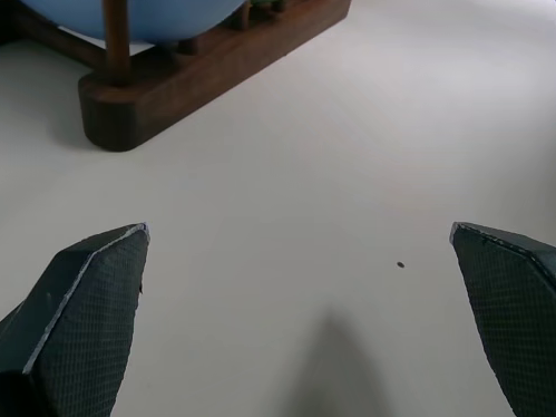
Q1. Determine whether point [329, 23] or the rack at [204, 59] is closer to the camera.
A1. That would be the rack at [204, 59].

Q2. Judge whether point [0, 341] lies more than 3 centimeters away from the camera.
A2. yes

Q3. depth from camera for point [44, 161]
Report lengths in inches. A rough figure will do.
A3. It's 6 inches away.

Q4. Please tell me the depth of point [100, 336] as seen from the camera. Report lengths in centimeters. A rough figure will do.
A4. I'd estimate 7 centimeters.

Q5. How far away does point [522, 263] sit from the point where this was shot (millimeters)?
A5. Estimated at 77 millimeters.

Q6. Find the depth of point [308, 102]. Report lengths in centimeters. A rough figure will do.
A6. It's roughly 20 centimeters from the lens.

